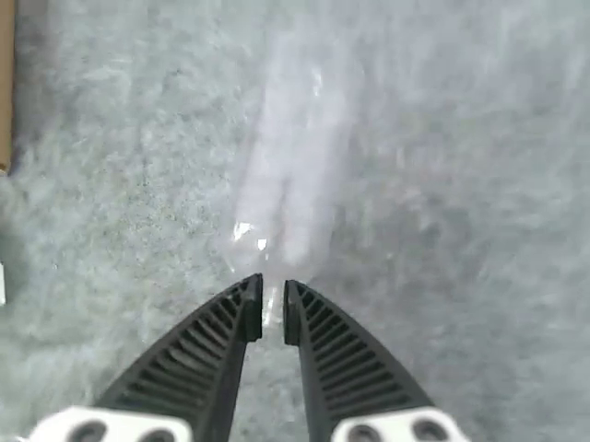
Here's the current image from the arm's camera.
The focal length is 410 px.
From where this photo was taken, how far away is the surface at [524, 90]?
0.206 metres.
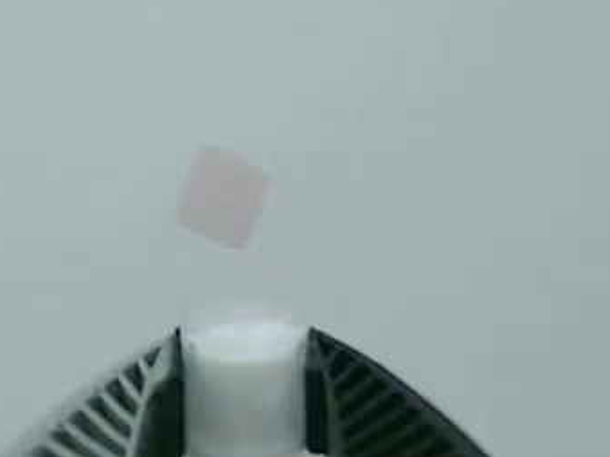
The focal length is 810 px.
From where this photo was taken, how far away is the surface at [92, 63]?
0.403 metres.
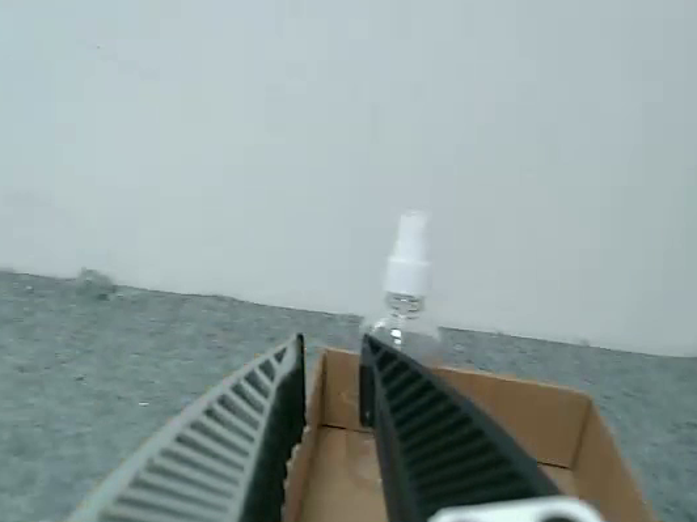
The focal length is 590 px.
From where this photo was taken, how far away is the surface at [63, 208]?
0.478 metres.
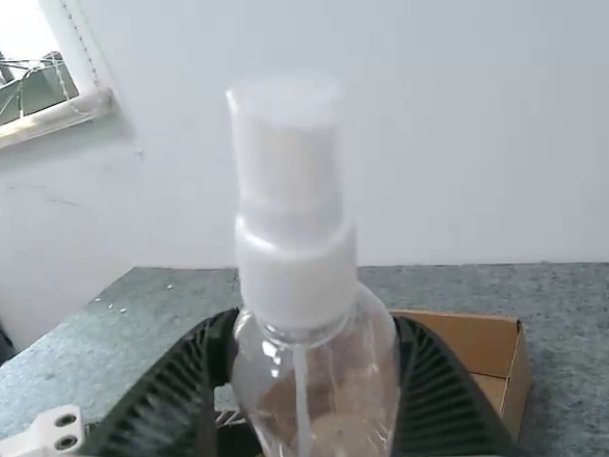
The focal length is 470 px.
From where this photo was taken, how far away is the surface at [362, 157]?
0.530 metres.
